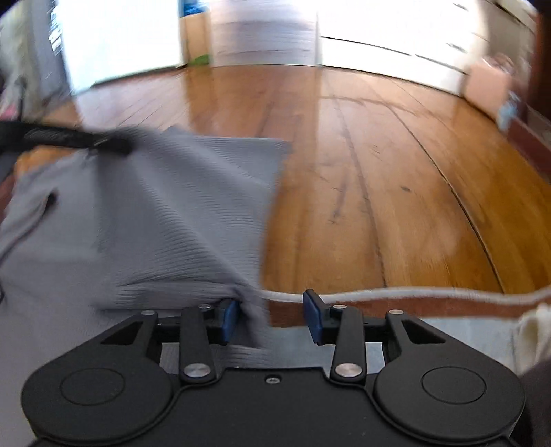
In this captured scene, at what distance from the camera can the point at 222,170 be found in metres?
0.225

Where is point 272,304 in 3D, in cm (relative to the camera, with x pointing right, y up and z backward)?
(0.1, -4.6, -17.4)

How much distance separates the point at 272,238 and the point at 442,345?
0.586 ft

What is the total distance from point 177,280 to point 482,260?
0.927 ft

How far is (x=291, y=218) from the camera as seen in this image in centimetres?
24.4

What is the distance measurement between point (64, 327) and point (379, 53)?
3.744 ft

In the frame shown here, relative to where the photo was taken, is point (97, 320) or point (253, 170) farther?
point (253, 170)

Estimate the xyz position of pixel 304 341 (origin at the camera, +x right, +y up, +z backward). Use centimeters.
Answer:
(2.1, -6.5, -15.2)

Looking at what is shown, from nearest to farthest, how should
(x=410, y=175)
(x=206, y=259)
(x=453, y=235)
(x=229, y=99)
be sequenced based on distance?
(x=206, y=259) → (x=453, y=235) → (x=410, y=175) → (x=229, y=99)

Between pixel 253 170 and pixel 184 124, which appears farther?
pixel 184 124

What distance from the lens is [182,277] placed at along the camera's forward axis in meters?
0.141

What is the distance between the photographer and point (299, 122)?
1.327ft

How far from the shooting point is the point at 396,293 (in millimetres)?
175

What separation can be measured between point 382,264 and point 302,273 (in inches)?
2.78

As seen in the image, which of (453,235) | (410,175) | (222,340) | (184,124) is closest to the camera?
(222,340)

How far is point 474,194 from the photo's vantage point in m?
0.275

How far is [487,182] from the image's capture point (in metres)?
0.300

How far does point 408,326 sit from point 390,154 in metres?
0.322

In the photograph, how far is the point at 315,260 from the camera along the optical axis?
0.686 feet

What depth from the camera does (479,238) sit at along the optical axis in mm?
221

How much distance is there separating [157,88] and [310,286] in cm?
82.3

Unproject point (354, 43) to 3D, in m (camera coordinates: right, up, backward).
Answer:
(0.318, 0.740, -0.724)

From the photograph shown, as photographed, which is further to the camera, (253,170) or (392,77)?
(392,77)
